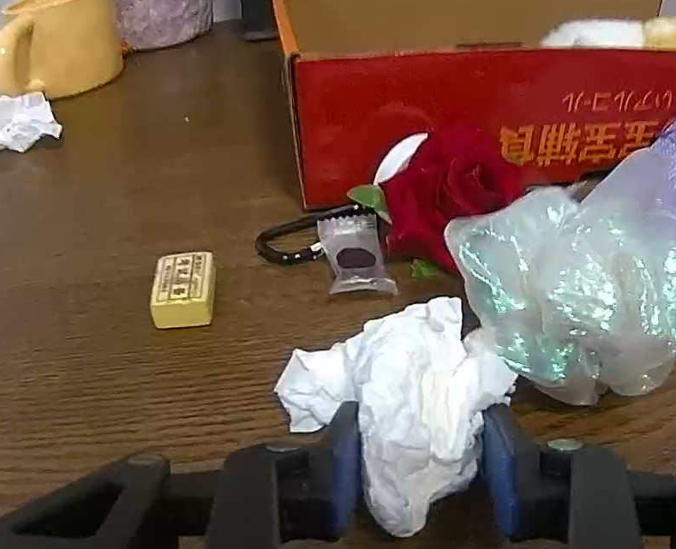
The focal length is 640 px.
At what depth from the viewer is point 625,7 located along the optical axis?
0.463 metres

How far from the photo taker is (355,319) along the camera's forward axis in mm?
226

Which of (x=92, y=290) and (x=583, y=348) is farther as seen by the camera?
(x=92, y=290)

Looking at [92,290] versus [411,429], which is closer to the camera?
[411,429]

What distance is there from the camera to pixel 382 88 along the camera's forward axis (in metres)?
0.252

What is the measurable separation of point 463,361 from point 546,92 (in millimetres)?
161

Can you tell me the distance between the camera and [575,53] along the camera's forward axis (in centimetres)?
25.0

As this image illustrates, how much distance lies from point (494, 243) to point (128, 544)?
123 mm

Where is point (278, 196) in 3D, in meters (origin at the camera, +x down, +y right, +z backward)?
(-0.037, -0.028, -0.303)

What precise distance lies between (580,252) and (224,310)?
133 millimetres

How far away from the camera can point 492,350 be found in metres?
0.157

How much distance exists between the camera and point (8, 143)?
0.372m

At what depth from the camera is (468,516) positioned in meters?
0.158

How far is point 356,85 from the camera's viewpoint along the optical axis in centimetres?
25.0

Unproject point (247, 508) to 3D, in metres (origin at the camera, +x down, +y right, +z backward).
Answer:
(0.032, -0.013, -0.084)

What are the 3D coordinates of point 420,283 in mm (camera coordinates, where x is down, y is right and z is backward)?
(3, 31, -240)

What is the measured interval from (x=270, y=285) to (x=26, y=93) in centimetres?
29.6

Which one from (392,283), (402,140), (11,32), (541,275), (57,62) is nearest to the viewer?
(541,275)

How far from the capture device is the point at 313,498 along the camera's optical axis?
10.2cm

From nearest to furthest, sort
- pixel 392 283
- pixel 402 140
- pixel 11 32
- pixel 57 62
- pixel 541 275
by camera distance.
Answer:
pixel 541 275 < pixel 392 283 < pixel 402 140 < pixel 11 32 < pixel 57 62

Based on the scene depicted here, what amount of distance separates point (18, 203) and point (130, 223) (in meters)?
0.086

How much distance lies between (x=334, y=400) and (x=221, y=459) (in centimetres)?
4.9

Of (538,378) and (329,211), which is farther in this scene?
(329,211)
